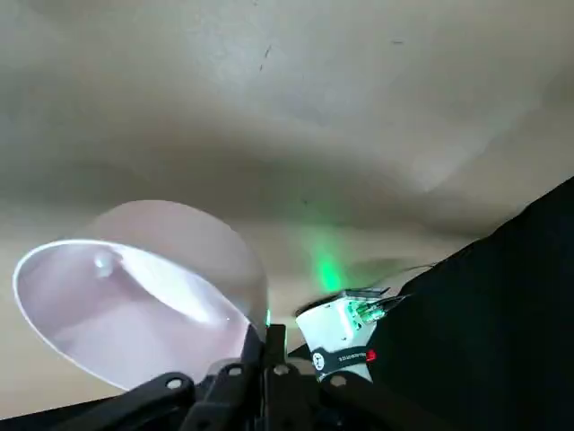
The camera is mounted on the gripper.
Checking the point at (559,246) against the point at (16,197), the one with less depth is the point at (16,197).
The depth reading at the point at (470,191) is 512 millimeters.
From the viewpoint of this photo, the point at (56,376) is 715 millimeters away.
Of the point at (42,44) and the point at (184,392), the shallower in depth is the point at (184,392).
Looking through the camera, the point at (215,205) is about 378 millimeters away.
